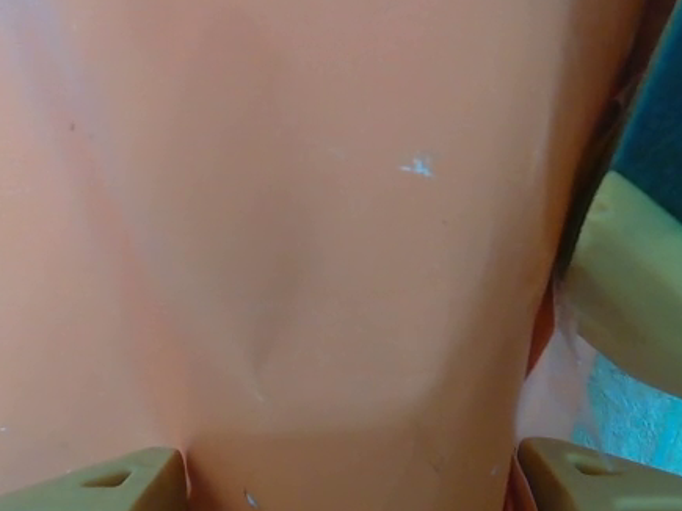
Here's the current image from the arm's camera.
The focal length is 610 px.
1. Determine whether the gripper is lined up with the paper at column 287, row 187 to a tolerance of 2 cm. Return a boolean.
false
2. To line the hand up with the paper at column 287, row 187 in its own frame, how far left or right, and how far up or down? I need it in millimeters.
left by 8 and up by 43
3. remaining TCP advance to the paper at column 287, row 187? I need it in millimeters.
7
